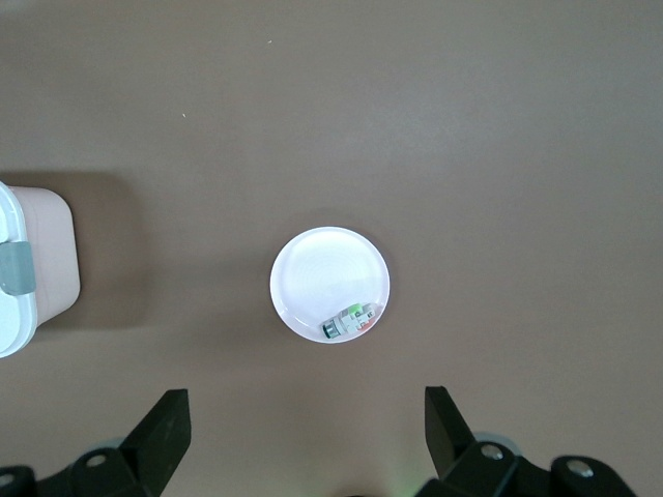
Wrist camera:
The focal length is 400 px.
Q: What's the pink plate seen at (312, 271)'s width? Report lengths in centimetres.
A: 18.7 centimetres
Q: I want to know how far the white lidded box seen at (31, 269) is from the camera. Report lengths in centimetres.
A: 49.7 centimetres
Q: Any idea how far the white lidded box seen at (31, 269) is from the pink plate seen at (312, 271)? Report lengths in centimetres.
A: 37.0 centimetres
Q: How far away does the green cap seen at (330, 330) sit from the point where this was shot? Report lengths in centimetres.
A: 61.8 centimetres
